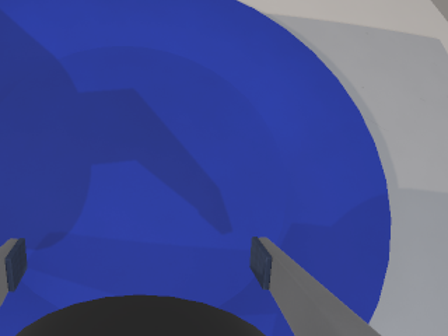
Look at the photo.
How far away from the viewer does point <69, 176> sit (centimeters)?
around 18.2 cm
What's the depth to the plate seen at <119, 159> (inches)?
around 7.6 in
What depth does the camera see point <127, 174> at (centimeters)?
around 19.1 cm
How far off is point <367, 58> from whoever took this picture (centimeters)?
around 28.5 cm
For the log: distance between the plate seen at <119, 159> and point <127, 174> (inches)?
around 0.3 in
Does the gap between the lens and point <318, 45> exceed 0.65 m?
no
